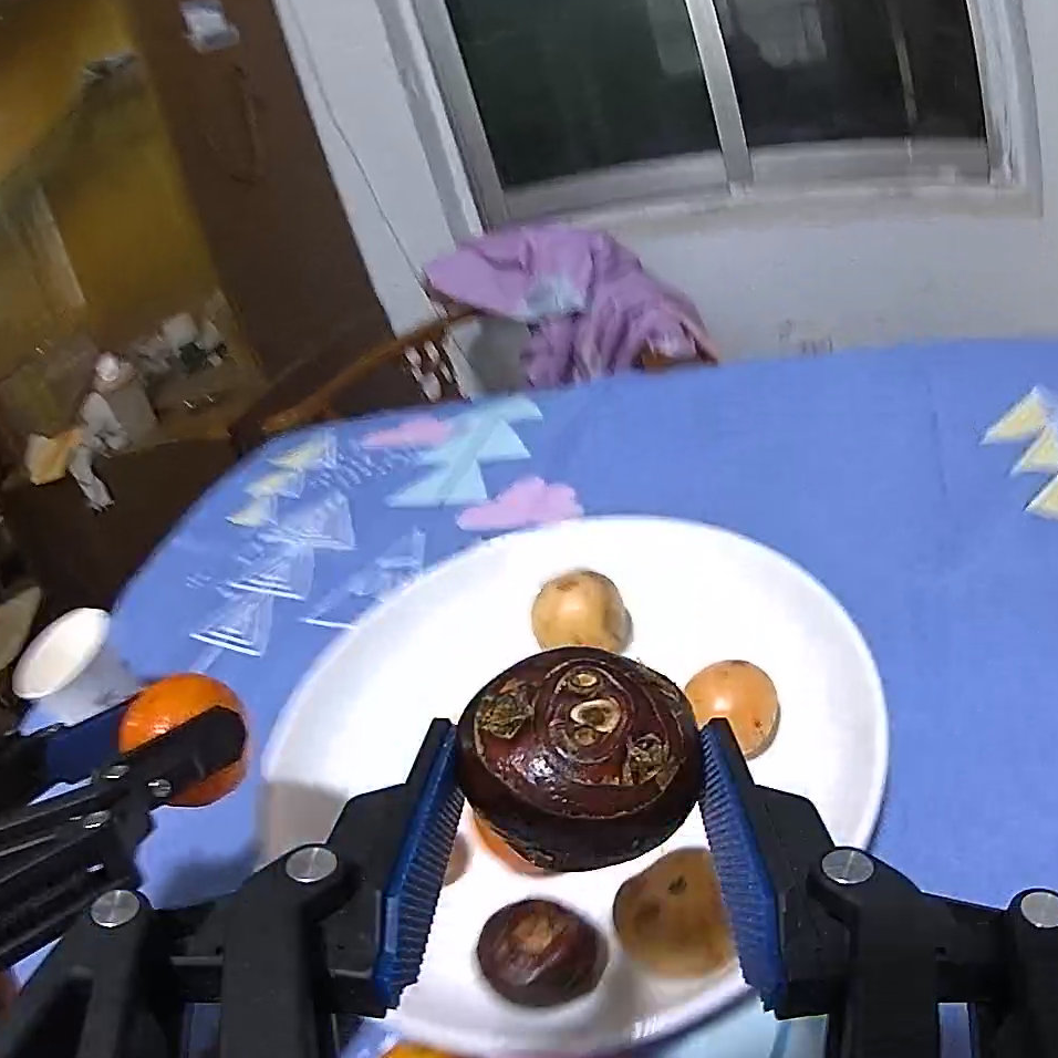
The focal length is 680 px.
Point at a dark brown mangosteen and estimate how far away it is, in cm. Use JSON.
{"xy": [580, 763], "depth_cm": 11.6}
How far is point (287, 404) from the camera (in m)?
1.132
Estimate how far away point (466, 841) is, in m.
0.257
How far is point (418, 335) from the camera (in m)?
1.115
